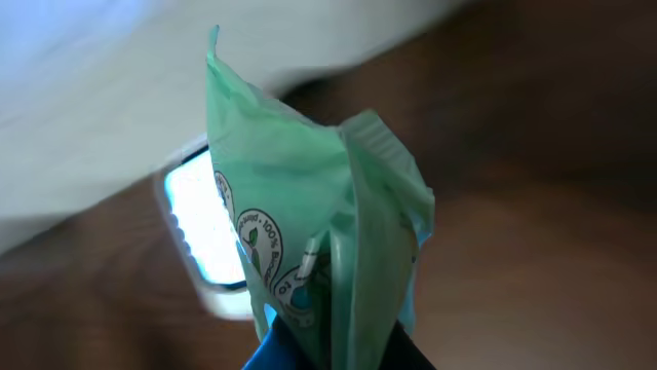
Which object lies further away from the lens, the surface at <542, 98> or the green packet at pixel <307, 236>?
the surface at <542, 98>
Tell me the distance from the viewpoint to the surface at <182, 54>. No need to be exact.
8in
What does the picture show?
A green packet with round printed logos is held close to the camera, with a white device with a bright screen behind it on a blurry brown surface.
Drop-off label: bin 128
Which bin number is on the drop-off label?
128
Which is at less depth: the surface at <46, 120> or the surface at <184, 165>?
the surface at <184, 165>
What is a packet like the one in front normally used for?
Holding and protecting its contents
